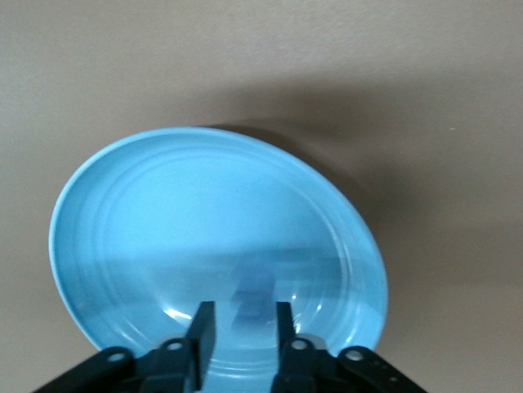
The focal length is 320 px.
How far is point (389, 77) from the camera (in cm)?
15.0
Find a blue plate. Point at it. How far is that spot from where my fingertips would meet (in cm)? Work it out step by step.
Where the fingertips would meet: at (244, 320), depth: about 16.4 cm
Blue plate: at (122, 213), depth: about 18.8 cm
Forward = object depth - fingertip depth = 18.8 - 16.4 = 2.4 cm
Right of the fingertips: about -7.4 cm
Down from the fingertips: about -5.4 cm
Distance = sqrt(forward^2 + right^2 + down^2) = sqrt(2.4^2 + (-7.4)^2 + (-5.4)^2) = 9.5 cm
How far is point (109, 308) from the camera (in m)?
0.211
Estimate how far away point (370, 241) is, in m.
0.155
